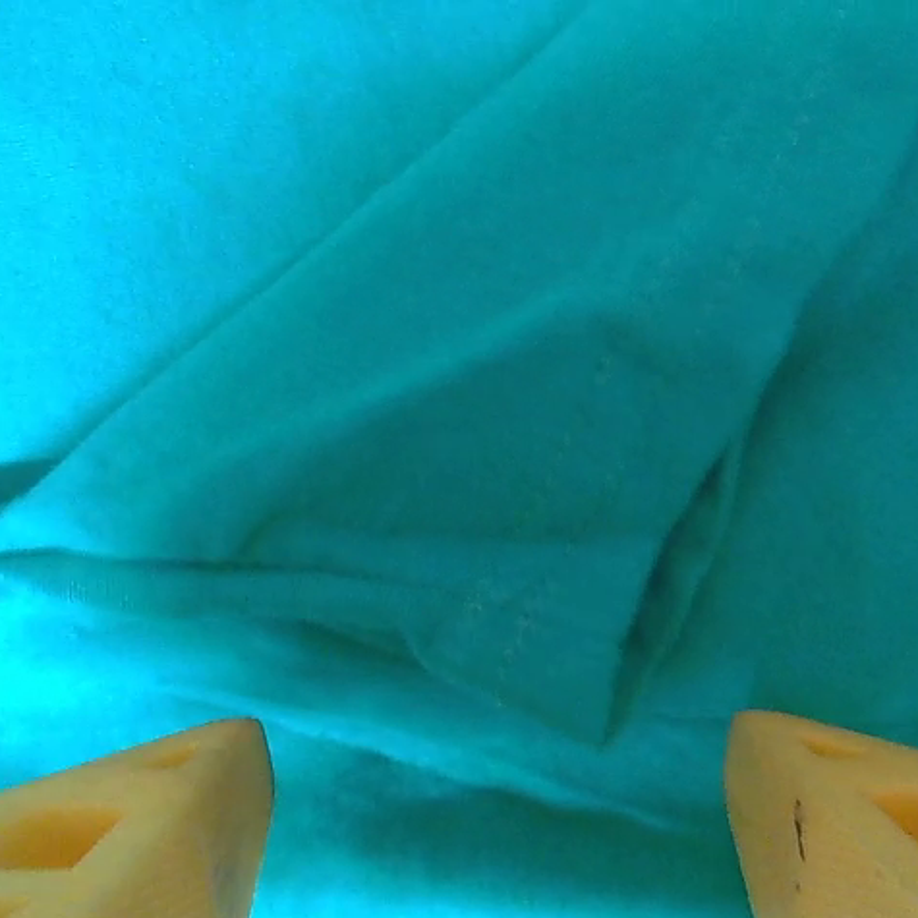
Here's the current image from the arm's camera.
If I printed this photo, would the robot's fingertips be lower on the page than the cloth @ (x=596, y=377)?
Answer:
Yes.
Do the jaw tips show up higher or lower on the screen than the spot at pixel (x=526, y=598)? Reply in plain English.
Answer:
The jaw tips are lower in the 2D image.
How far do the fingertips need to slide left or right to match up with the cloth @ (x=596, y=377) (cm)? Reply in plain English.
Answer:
The lateral move that lines the hand up with the cloth @ (x=596, y=377) is 1.2 cm right.
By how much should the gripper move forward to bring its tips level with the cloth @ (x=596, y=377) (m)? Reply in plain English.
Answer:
Measured along the approach axis, the fingertips are short of the cloth @ (x=596, y=377) by 0.021 m.
